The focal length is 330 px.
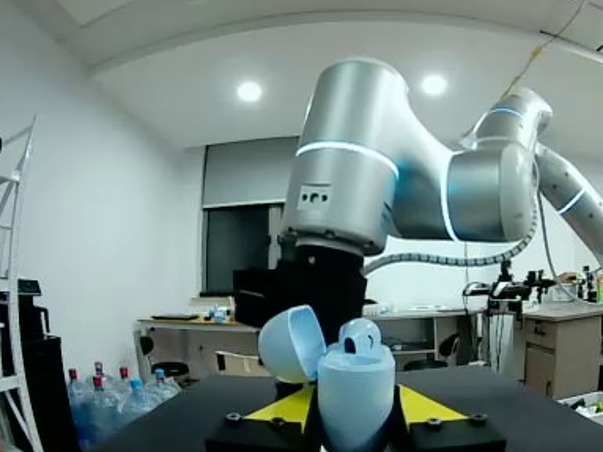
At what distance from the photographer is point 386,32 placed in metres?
1.72

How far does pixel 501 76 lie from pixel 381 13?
1.04 meters

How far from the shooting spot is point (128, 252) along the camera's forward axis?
2.49 m

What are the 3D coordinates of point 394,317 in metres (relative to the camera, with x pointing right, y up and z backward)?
(0.694, -0.687, -2.362)

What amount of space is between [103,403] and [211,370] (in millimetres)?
1597

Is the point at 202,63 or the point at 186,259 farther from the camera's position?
the point at 186,259

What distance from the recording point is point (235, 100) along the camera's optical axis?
2546mm

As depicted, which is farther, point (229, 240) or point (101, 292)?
point (229, 240)

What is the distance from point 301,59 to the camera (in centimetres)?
204.6

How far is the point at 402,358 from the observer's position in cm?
242.8

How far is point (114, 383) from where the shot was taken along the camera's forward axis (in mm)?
1585

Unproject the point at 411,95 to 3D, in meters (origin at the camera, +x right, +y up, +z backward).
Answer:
(0.833, 1.063, -2.395)

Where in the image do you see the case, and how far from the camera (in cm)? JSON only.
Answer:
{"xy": [353, 397], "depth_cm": 10.1}

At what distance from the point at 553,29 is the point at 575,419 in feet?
7.37

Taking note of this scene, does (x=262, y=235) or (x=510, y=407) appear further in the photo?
(x=262, y=235)

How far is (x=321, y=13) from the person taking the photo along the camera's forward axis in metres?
1.68

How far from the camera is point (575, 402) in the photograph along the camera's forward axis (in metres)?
1.08

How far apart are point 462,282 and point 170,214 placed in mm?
2925
